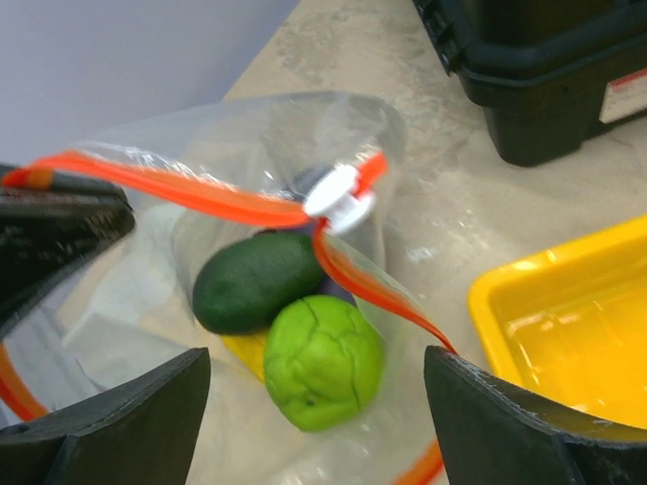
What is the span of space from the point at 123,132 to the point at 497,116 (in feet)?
1.319

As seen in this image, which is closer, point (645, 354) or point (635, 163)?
point (645, 354)

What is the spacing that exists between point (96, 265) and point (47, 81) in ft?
0.634

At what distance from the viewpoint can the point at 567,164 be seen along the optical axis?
0.323 meters

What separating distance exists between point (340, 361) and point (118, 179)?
0.143 metres

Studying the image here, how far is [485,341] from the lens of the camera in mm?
234

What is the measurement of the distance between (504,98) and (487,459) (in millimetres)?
218

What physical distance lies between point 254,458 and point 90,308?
0.813 ft

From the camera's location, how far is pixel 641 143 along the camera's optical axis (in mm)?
308

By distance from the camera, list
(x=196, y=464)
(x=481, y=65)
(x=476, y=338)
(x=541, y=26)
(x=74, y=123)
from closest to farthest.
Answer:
(x=541, y=26), (x=481, y=65), (x=476, y=338), (x=196, y=464), (x=74, y=123)

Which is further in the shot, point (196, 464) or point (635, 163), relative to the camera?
point (196, 464)

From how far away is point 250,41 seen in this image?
55.9cm

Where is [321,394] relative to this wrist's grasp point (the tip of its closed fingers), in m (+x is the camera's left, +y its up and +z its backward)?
(-0.003, -0.040, -0.076)

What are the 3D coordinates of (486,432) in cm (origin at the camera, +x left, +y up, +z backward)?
(-3.4, -4.0, -9.2)

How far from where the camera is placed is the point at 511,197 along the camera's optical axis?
13.02 inches

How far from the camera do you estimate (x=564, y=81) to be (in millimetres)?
238

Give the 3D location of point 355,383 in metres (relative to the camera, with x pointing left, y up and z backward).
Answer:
(-0.016, -0.072, -0.222)

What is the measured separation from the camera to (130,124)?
500 mm

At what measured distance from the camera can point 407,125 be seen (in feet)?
1.311

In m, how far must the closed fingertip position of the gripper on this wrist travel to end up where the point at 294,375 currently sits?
0.081

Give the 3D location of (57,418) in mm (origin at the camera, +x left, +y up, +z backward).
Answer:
(49, -32, -79)

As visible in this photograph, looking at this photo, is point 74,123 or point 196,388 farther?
point 74,123

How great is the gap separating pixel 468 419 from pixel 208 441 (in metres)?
0.294

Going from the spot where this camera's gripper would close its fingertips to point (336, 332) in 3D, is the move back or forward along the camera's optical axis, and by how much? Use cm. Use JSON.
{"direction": "forward", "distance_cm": 8.1}

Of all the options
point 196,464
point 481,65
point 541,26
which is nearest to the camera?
point 541,26

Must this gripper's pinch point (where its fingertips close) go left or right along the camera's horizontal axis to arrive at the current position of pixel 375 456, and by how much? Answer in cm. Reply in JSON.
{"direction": "right", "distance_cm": 3.8}

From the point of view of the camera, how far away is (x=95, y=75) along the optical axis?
1.485 feet
